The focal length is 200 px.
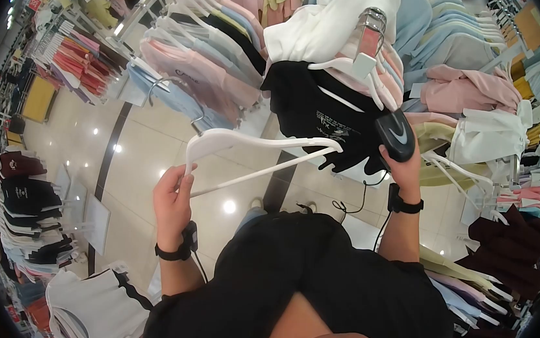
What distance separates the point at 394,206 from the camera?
396 mm

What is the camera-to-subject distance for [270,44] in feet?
1.428

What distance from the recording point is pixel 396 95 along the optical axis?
1.383ft

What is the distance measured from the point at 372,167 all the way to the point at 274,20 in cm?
67.1

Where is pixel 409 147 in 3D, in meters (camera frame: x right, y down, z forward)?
(0.267, -0.037, 0.315)

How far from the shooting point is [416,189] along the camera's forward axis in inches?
13.63

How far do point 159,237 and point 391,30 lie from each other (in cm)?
67.4

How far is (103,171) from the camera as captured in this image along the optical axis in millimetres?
1576

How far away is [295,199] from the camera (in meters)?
1.480

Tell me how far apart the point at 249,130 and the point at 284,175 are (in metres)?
0.423

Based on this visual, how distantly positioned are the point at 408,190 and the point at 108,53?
6.081 feet

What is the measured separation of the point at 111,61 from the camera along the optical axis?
100.9 cm

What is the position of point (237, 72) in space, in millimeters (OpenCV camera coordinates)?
(-94, -279, 529)

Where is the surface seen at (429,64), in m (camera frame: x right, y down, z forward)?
(0.586, -0.373, 0.478)

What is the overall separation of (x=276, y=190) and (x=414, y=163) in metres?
1.202

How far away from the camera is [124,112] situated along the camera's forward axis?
1675 mm

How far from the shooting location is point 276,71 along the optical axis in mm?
484

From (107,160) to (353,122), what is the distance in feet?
7.379
